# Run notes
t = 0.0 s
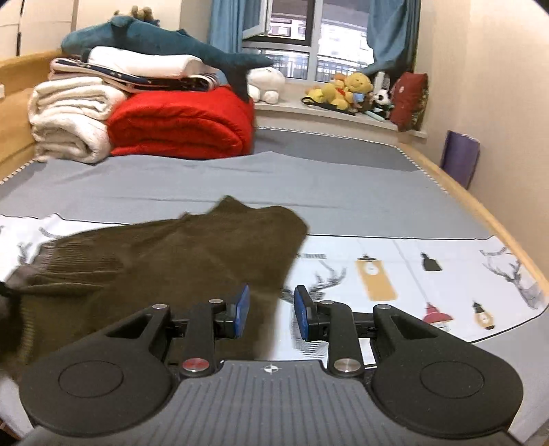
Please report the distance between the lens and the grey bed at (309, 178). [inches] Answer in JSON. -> {"answer_in": 32.2}
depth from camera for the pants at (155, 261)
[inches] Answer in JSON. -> {"answer_in": 16.8}
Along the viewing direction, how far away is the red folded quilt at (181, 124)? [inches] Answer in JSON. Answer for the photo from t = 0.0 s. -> {"answer_in": 31.4}
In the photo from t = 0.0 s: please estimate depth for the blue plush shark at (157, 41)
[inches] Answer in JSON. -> {"answer_in": 31.6}
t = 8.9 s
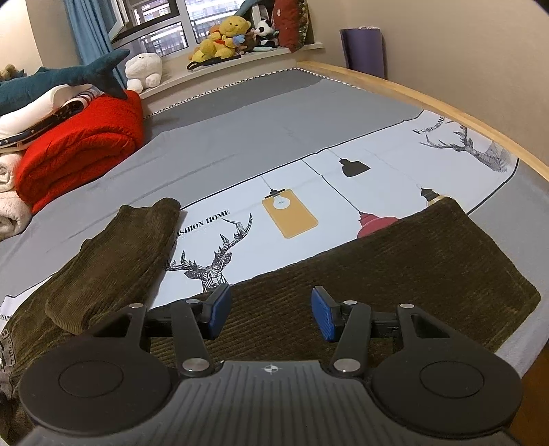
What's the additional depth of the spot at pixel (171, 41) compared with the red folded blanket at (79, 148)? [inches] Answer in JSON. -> {"answer_in": 36.0}
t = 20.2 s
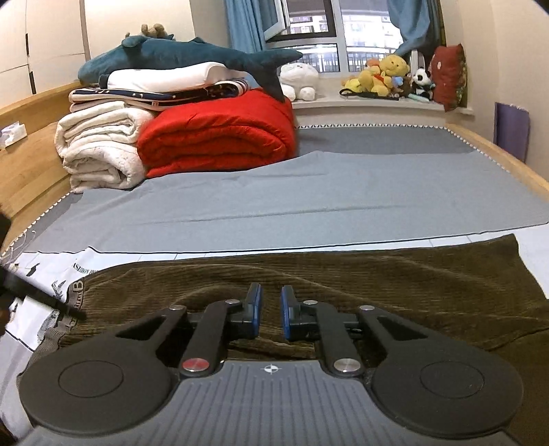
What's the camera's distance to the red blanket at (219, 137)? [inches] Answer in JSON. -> {"answer_in": 30.7}
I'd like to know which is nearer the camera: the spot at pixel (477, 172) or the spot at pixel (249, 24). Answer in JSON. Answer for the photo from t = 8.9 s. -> {"answer": "spot at pixel (477, 172)"}
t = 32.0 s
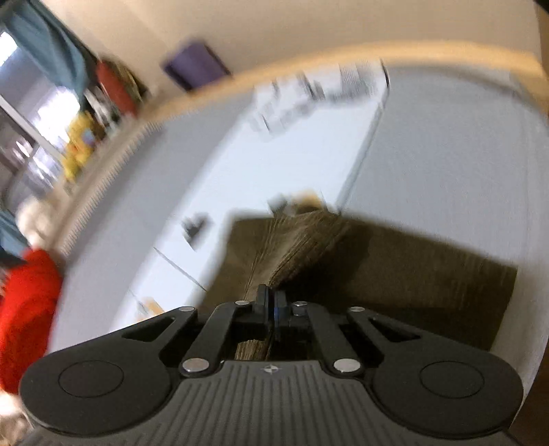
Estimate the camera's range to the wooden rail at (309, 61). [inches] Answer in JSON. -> {"answer_in": 17.3}
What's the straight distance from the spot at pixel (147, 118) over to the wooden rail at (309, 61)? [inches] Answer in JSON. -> {"answer_in": 41.9}
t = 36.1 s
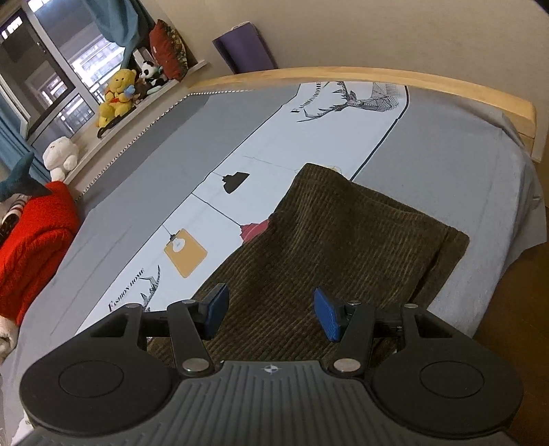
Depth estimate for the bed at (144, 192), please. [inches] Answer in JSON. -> {"answer_in": 26.8}
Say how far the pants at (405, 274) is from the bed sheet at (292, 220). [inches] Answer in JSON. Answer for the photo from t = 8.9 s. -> {"answer_in": 7.8}
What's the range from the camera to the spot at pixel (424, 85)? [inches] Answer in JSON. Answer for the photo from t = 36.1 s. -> {"answer_in": 14.7}
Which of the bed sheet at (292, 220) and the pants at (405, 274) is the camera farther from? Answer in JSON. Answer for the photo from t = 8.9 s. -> {"answer": "bed sheet"}
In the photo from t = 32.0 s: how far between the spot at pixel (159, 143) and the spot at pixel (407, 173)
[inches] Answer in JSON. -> {"answer_in": 34.5}
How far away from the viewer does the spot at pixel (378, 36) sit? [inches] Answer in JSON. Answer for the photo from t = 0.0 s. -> {"answer_in": 53.6}
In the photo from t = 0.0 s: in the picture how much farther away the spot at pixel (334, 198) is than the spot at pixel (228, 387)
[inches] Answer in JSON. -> {"answer_in": 26.7}
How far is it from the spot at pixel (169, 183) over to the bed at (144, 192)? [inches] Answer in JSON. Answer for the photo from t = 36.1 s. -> {"answer_in": 4.3}
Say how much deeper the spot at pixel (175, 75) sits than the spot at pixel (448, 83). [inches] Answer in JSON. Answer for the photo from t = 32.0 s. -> {"answer_in": 27.9}
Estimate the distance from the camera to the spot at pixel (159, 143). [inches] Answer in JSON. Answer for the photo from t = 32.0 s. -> {"answer_in": 33.8}
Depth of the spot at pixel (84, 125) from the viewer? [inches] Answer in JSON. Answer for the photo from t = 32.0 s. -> {"answer_in": 41.4}
